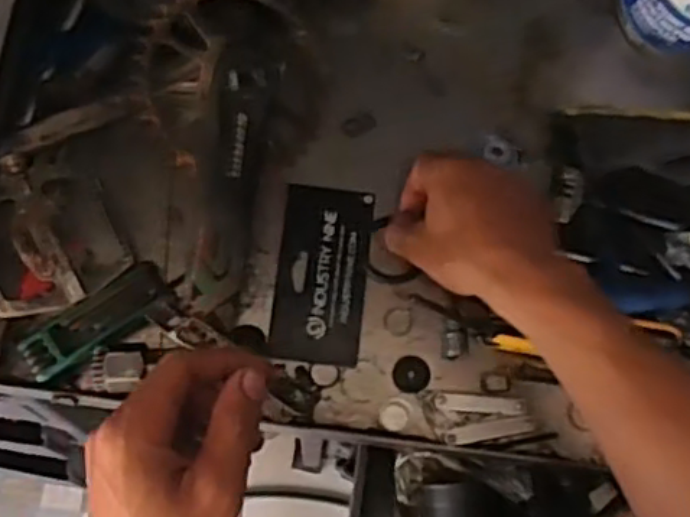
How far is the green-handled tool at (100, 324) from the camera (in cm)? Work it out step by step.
Opposite edges: (20, 375), (167, 285)
Real size across the view ≈ 11.7 cm
Size in pixels = sqrt((167 - 20)^2 + (375 - 285)^2) = 172 px
Focal length ≈ 840 px
Distance = focal length * real size / size in pixels = 840 * 11.7 / 172 = 57.1 cm
